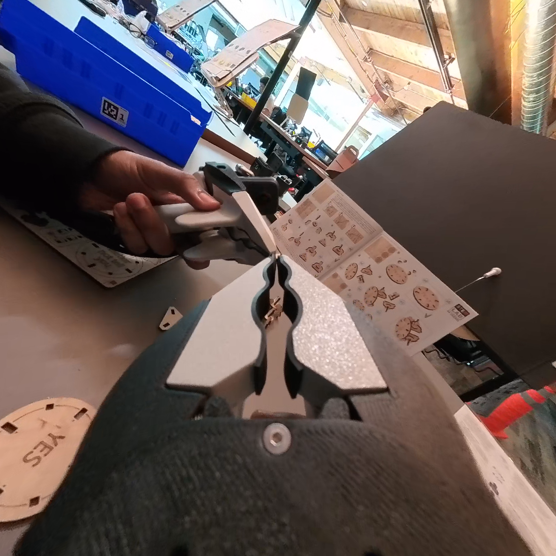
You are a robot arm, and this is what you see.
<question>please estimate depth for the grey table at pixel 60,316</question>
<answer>0.174 meters</answer>
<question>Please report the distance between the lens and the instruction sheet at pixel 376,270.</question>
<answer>0.382 meters</answer>
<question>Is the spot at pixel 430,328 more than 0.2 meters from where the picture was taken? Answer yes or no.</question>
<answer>yes</answer>
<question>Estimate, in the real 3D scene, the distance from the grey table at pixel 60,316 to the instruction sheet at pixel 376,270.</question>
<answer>0.387 meters</answer>
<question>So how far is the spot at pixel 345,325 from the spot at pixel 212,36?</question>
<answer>6.205 meters</answer>
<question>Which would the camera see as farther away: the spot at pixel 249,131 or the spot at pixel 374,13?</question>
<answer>the spot at pixel 374,13</answer>
